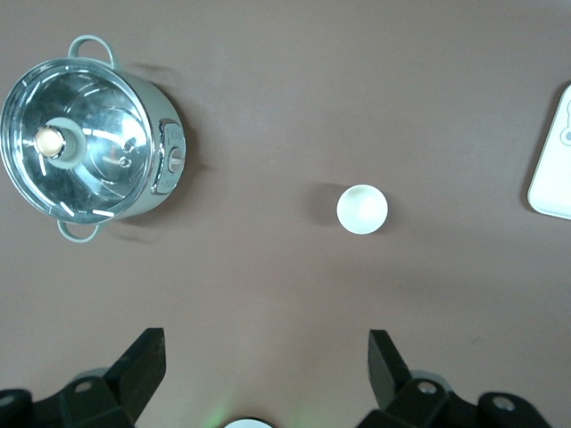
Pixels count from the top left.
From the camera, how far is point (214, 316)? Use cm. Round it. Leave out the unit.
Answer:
68
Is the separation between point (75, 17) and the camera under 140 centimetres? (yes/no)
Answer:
Yes.
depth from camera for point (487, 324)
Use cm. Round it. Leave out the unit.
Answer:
63
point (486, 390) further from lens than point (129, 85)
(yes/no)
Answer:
Yes.
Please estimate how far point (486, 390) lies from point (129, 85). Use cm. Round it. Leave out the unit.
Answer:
81
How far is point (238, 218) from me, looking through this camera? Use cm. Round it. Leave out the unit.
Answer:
64
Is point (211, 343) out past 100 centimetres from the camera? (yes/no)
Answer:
No.
